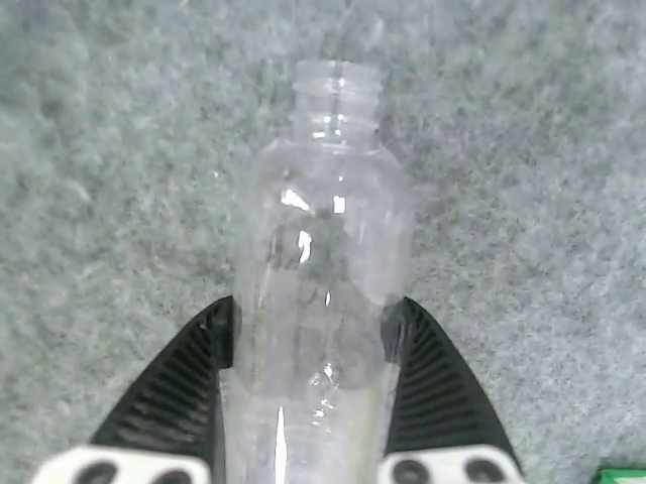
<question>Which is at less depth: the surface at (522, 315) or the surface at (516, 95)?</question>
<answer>The surface at (516, 95)</answer>
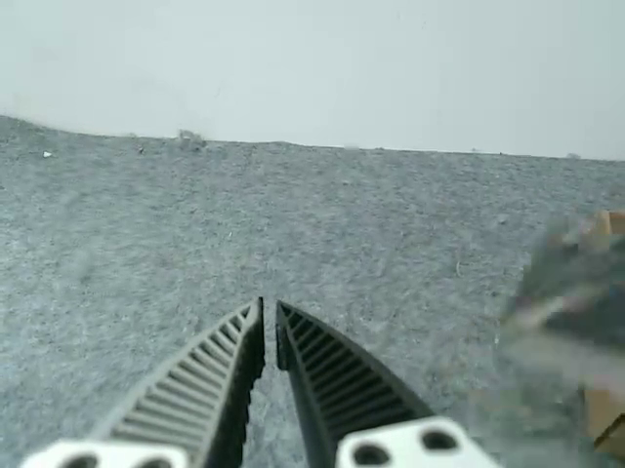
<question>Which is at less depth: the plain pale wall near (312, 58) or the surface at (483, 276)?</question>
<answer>The surface at (483, 276)</answer>
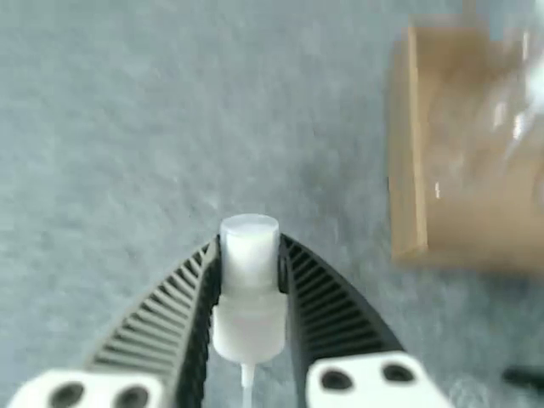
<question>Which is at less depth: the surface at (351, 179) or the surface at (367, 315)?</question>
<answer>The surface at (367, 315)</answer>
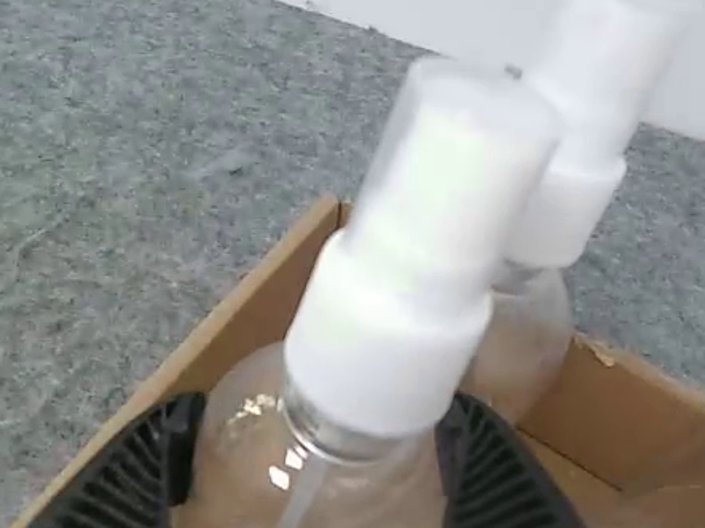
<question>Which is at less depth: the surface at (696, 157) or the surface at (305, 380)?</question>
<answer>The surface at (305, 380)</answer>
